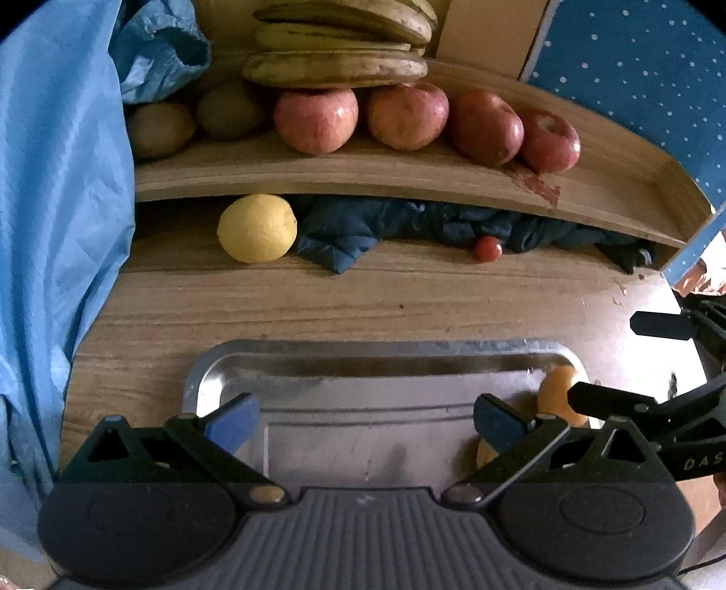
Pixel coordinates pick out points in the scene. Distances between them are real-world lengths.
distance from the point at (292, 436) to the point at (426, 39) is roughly 12.0 inches
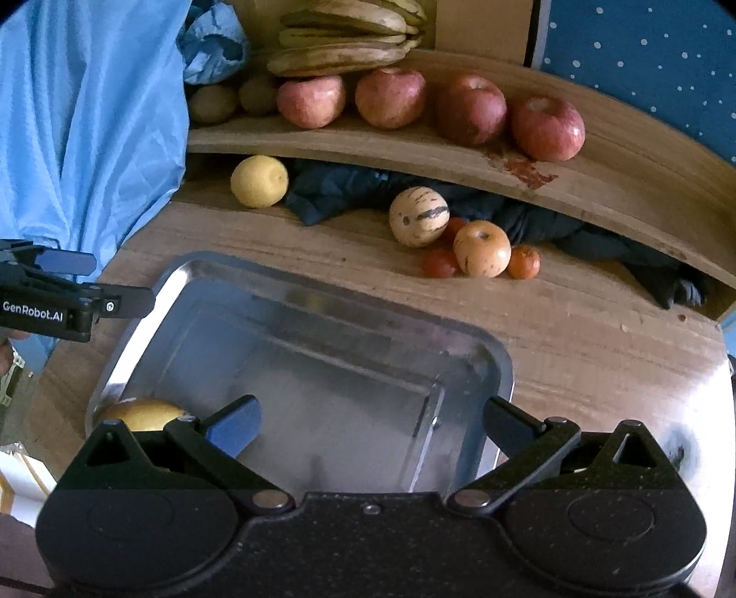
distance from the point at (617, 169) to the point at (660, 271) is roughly 4.4 inches
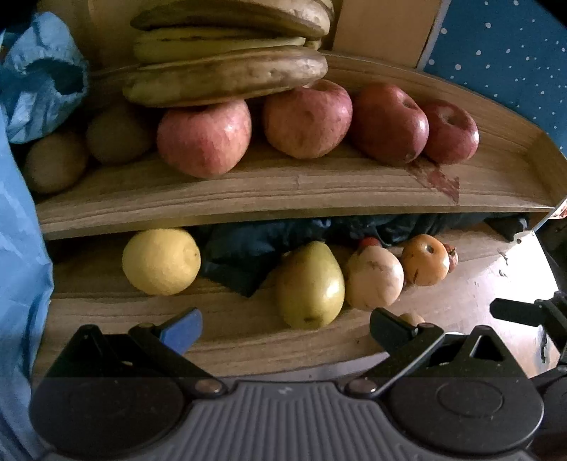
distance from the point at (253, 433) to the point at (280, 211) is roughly 5.8 inches
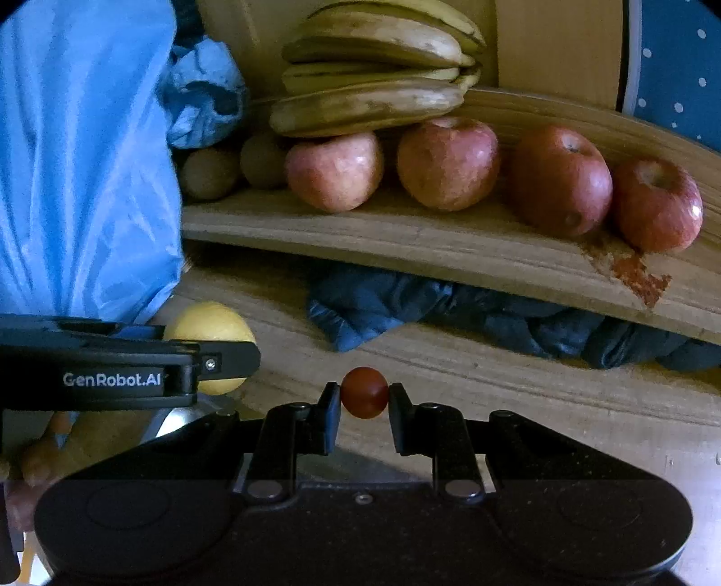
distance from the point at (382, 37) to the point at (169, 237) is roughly 9.4 inches
